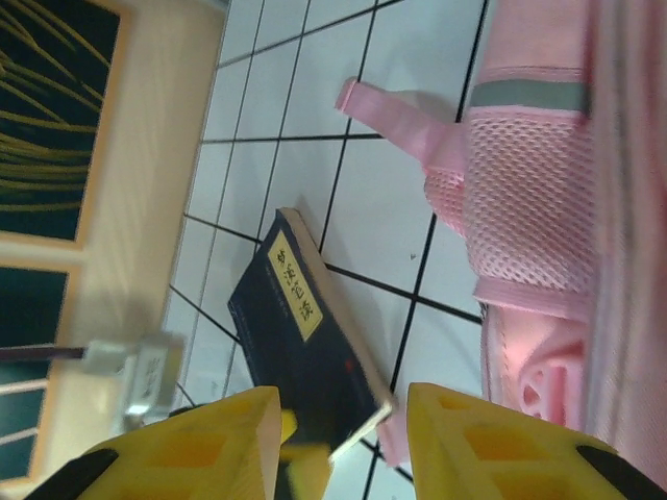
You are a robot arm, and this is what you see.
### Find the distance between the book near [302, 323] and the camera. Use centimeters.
31 cm

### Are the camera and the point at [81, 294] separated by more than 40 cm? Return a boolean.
True

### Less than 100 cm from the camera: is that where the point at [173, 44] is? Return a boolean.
True

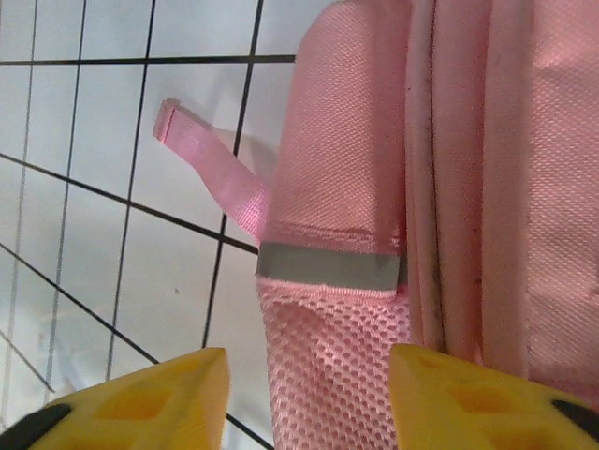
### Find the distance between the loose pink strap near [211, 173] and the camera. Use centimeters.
21 cm

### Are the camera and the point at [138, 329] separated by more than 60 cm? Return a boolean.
False

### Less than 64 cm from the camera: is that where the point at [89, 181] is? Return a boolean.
True

